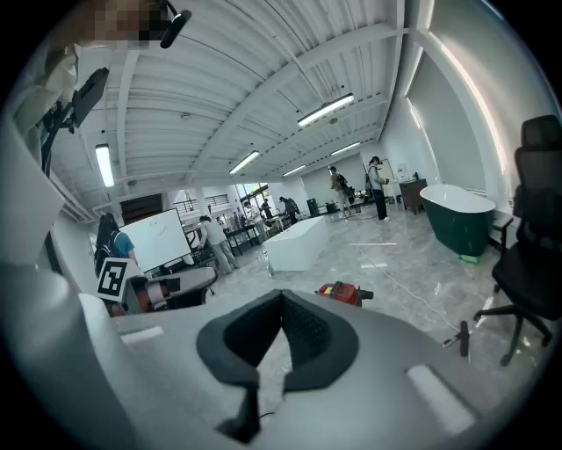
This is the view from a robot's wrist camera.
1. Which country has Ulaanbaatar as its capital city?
Ulaanbaatar is the capital city of Mongolia.
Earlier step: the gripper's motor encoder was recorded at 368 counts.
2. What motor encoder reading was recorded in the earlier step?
368 counts
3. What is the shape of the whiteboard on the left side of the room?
The whiteboard is rectangular.
4. Are the camera and the point at 298,181 less than 8.3 m apart? Format: JSON
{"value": true}
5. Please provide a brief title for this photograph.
Gripper view of a busy workspace
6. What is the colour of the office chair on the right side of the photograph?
The office chair is black.
